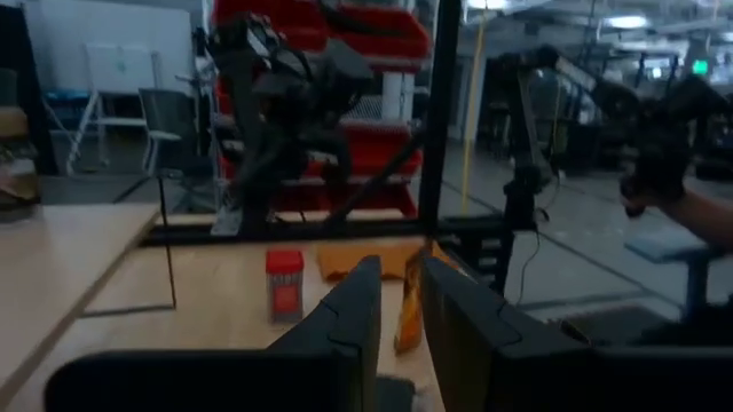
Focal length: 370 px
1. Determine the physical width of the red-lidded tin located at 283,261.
approximately 40 mm
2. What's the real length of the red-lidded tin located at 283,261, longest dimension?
approximately 90 mm
